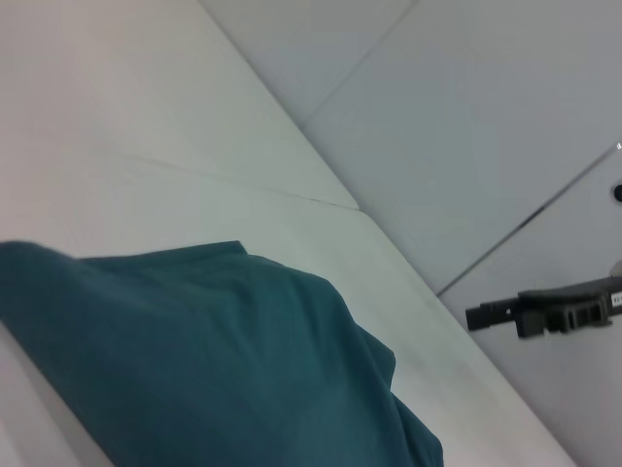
point (555,86) distance from viewpoint: 850 mm
viewer distance to point (215,169): 630 mm
how much farther point (254,51) is than point (528,145): 218 mm
point (215,169) → point (254,51) length: 529 mm
more distant of point (282,119) / point (58,66): point (282,119)
distance between point (528,145) and point (58,66): 639 mm
